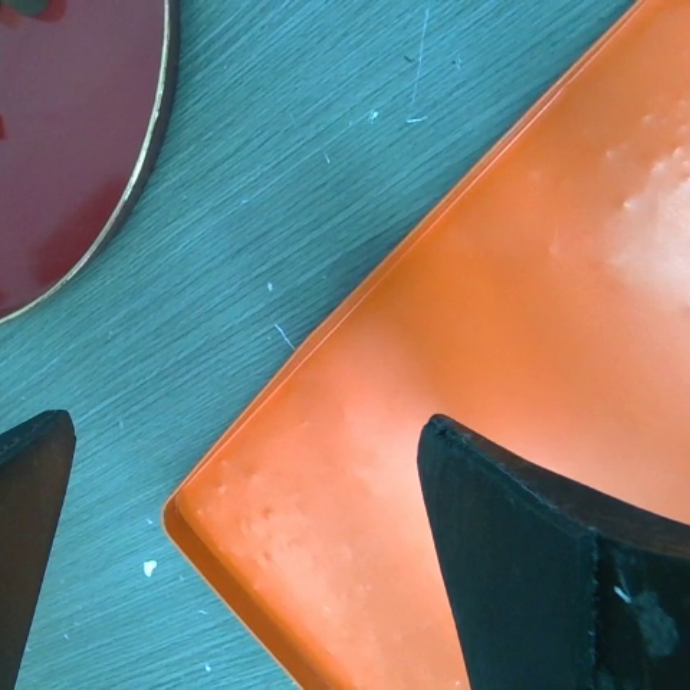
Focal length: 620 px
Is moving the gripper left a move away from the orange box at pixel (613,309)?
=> yes
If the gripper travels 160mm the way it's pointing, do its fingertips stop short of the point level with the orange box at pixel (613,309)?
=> no
